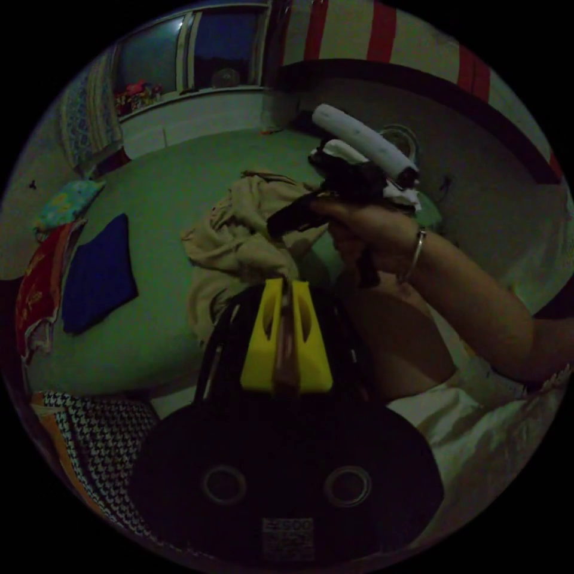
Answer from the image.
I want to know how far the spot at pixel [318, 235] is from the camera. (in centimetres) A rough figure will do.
44
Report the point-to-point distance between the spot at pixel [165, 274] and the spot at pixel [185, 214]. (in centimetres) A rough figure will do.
22
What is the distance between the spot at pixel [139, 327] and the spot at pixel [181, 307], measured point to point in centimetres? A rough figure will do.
13
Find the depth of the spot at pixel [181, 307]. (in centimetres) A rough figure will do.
33
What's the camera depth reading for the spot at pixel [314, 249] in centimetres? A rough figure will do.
43
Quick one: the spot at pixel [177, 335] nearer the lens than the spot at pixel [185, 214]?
yes
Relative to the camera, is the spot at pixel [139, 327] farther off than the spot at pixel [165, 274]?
no
